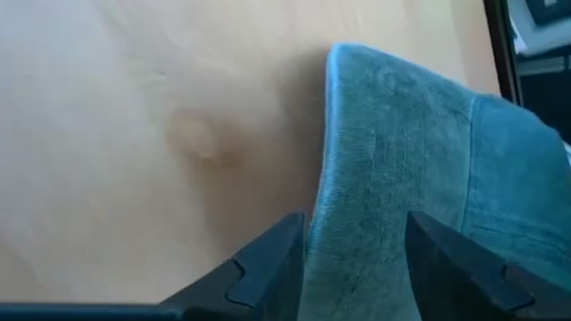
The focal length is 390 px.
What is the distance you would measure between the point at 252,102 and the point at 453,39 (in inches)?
6.35

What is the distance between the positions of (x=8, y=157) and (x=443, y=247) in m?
0.110

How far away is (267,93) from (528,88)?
7.862 feet

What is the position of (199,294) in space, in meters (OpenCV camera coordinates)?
(-0.013, 0.021, 0.060)

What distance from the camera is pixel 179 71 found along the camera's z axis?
0.436 ft

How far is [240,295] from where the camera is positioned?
59 mm

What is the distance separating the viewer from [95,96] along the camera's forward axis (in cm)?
11.8

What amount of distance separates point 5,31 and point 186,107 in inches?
2.01

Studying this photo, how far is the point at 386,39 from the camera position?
0.198m

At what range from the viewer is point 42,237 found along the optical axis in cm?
11.2

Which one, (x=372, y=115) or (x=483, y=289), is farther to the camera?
(x=372, y=115)

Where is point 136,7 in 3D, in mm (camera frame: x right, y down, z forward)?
(-46, -48, 124)

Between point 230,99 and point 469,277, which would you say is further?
point 230,99

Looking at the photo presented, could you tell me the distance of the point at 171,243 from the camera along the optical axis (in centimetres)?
13.4

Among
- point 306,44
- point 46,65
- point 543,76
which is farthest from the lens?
point 543,76

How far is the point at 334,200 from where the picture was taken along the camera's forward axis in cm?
13.1

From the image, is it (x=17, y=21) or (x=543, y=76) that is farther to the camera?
(x=543, y=76)

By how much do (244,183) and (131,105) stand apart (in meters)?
0.049

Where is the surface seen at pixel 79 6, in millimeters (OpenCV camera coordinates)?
(-59, -44, 115)

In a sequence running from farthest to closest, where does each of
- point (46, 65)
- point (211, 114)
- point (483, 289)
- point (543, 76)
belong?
point (543, 76) → point (211, 114) → point (46, 65) → point (483, 289)

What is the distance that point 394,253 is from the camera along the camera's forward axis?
14.3cm

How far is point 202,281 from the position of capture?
0.065 metres

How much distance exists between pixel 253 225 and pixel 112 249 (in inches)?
2.02
